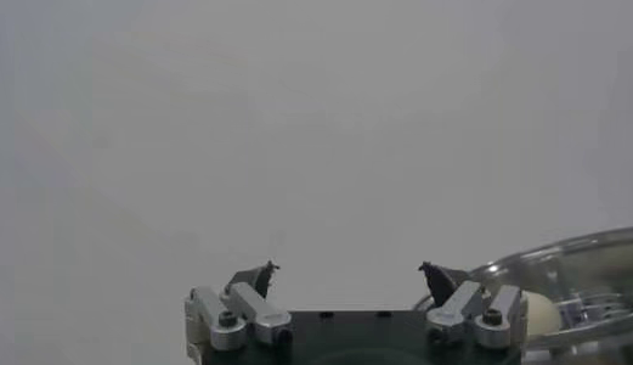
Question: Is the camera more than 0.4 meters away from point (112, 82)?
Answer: Yes.

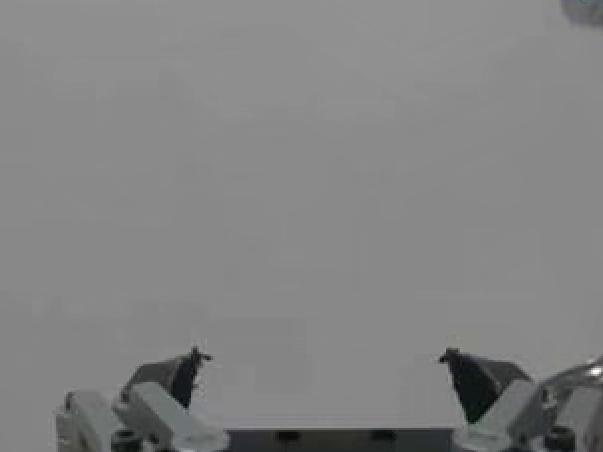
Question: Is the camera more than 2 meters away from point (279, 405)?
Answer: No.

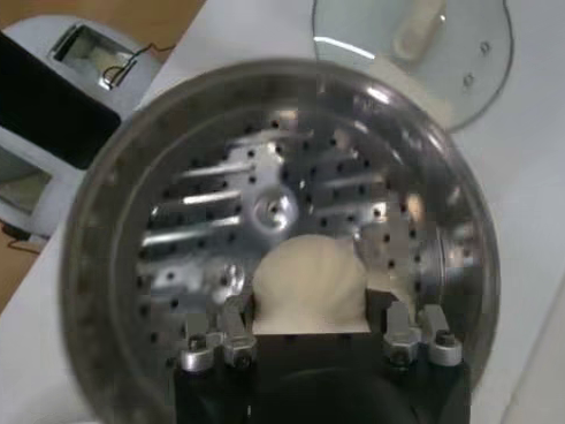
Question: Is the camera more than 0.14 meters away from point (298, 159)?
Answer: Yes.

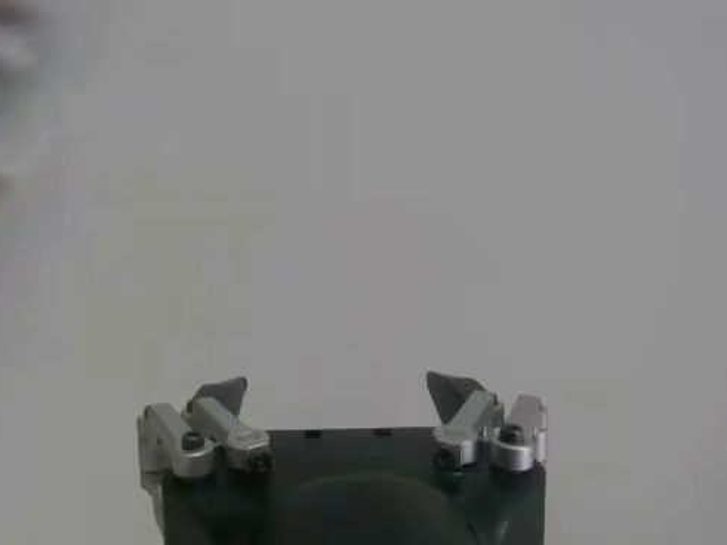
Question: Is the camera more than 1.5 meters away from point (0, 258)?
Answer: No.

